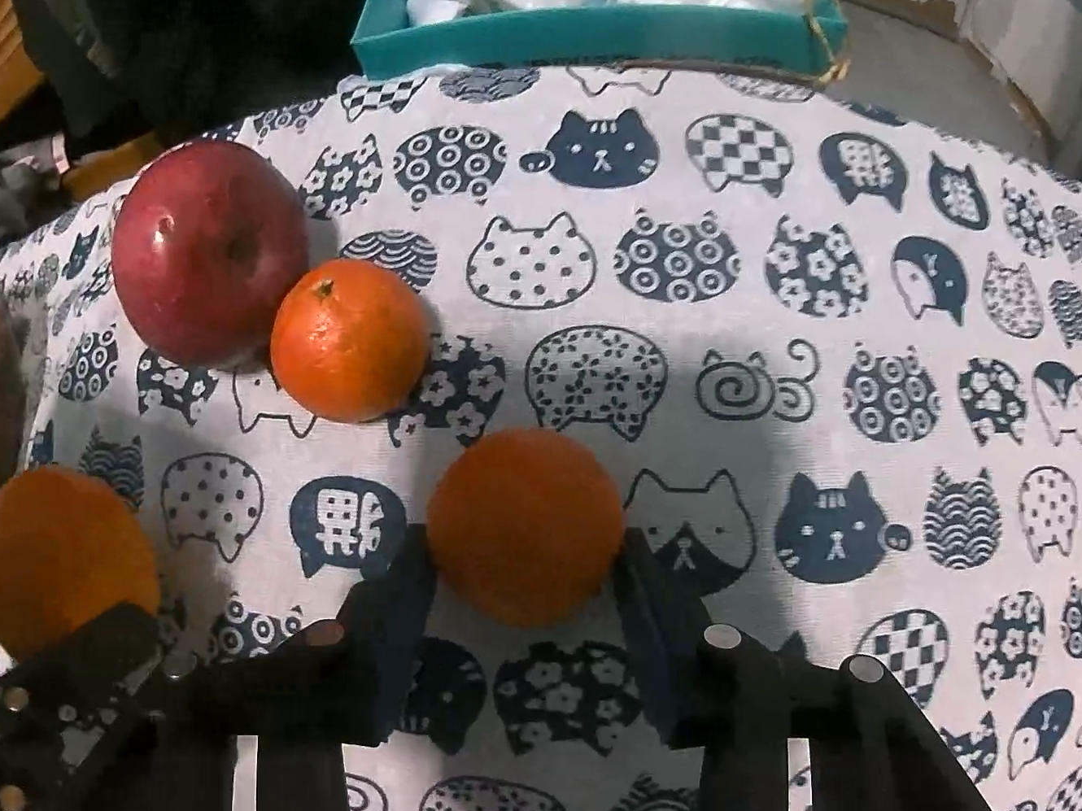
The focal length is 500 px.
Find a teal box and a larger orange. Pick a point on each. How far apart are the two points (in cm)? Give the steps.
Teal box: pixel (387, 45), depth ≈ 25.5 cm
Larger orange: pixel (523, 519), depth ≈ 9.8 cm
Offset in the image plane ≈ 27.7 cm
Depth offset = 25.5 - 9.8 = 15.7 cm
Total distance = sqrt(offset in the image plane^2 + depth offset^2) = sqrt(27.7^2 + 15.7^2) = 31.8 cm
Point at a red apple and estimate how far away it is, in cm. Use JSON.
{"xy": [211, 228], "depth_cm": 11.2}
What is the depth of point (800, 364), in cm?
14.0
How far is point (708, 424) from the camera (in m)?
0.140
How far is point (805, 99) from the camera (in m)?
0.147
